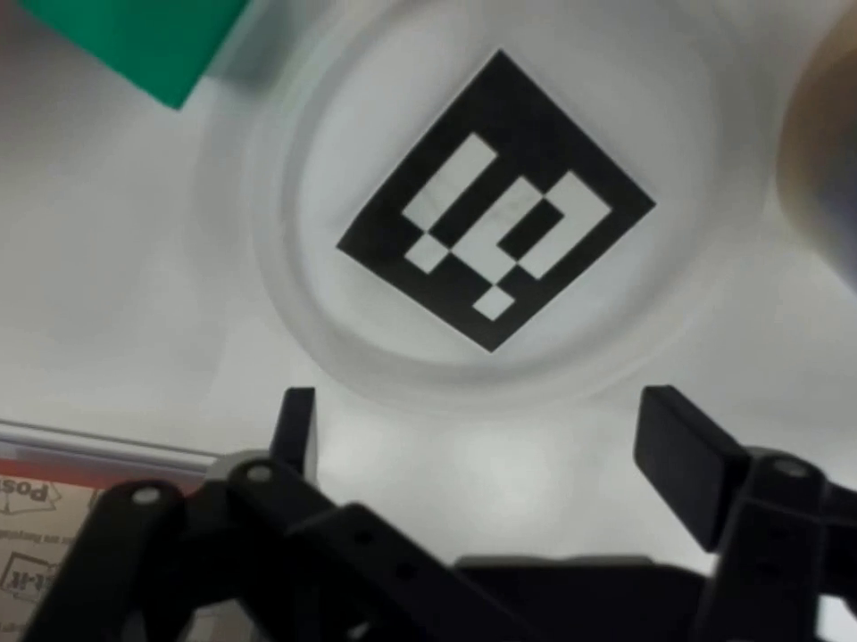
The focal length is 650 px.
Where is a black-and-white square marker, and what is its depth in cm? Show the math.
Location: (507, 203)
Edges: (409, 296), (578, 127)
Size in pixels = sqrt((578 - 409)**2 + (296 - 127)**2) = 239 px
Actual size ~ 5.6 cm
Distance from the camera = focal length * actual size / size in pixels = 650 * 5.6 / 239 = 15.2 cm
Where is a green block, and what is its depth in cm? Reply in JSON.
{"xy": [153, 38], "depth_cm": 10.2}
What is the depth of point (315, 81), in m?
0.137
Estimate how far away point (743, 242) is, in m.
0.165
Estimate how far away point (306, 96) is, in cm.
13.8
